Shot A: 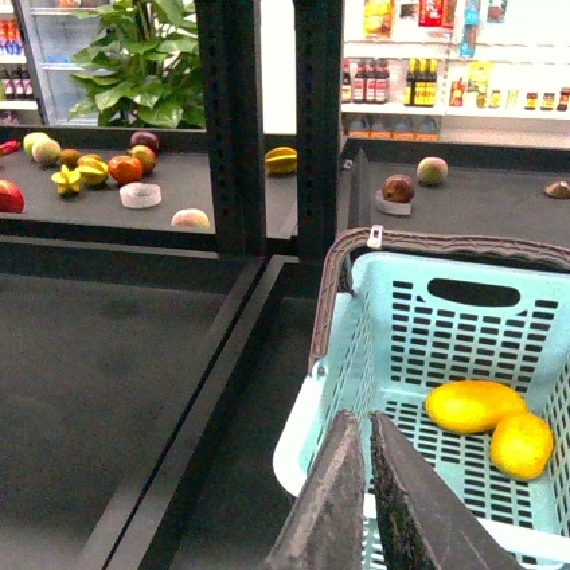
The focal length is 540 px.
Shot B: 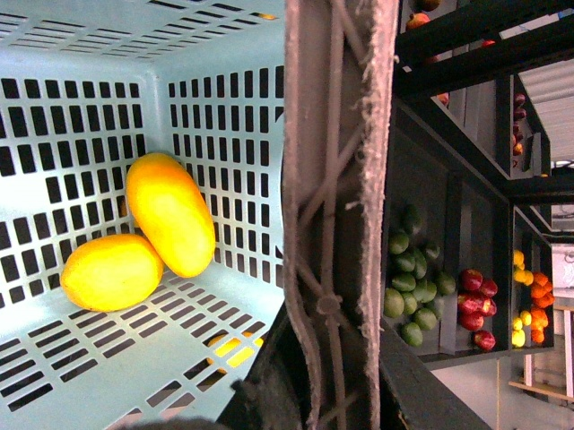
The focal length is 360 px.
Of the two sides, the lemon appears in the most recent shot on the left.
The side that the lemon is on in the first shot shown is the right.
